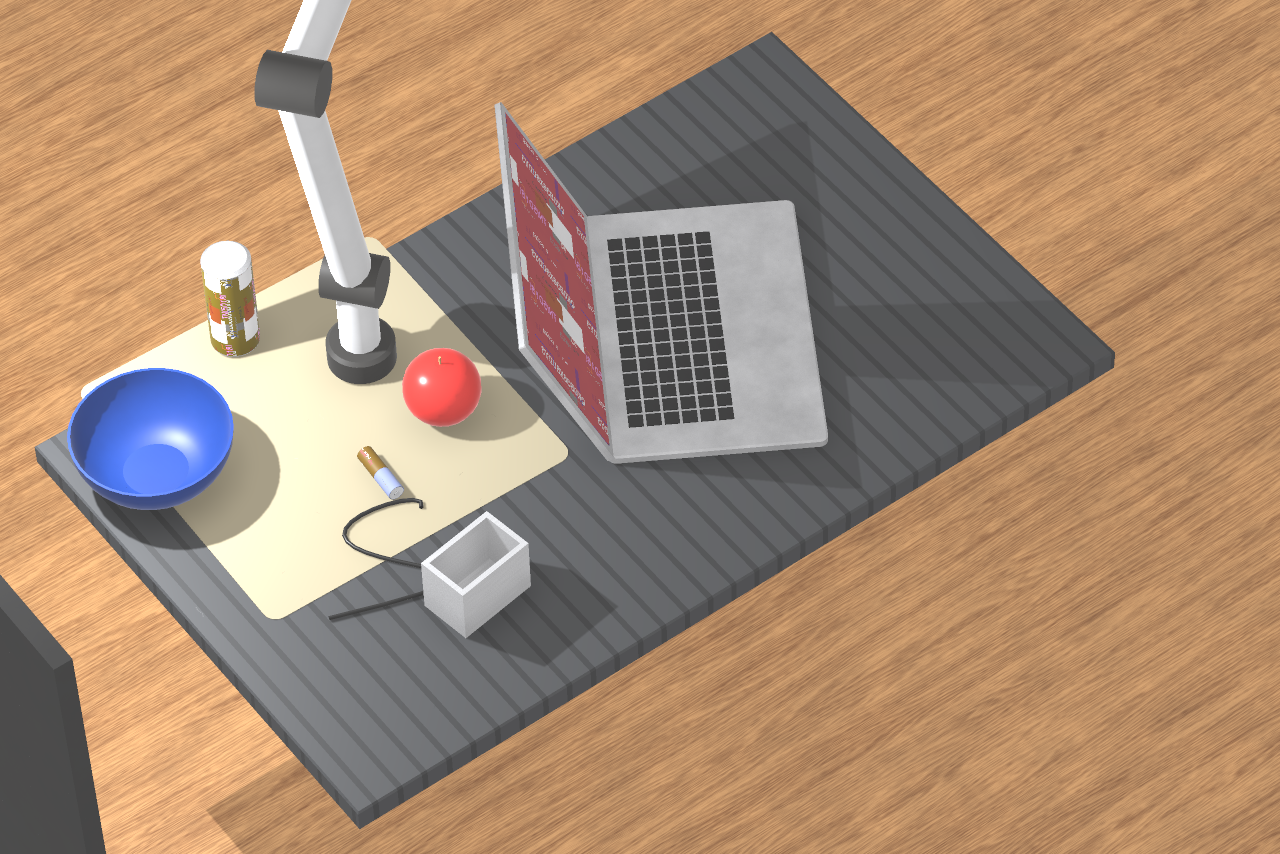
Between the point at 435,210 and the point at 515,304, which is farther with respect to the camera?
the point at 435,210

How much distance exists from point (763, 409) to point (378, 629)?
18.96 inches

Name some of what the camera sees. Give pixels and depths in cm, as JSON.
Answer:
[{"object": "bin", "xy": [476, 574], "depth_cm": 533.8}, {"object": "battery", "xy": [380, 472], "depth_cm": 540.5}]

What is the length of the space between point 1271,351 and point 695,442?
117.7 cm

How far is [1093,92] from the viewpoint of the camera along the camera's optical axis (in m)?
6.640

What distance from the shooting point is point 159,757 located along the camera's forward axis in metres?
6.007

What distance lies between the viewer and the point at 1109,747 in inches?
235.79

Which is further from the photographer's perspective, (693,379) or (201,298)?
(201,298)

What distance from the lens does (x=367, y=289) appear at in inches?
212.34

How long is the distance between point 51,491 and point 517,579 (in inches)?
44.24

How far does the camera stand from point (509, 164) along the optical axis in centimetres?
543.6

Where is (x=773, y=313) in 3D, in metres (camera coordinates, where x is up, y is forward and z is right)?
(0.121, 5.541, 0.142)

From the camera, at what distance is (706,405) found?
17.918 ft

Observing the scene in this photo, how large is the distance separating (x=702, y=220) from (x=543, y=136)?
1012 millimetres

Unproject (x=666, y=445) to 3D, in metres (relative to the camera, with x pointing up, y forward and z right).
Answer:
(-0.019, 5.430, 0.028)

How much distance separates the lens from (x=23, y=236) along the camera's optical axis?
21.393ft

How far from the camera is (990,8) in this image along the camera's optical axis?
6.738 meters
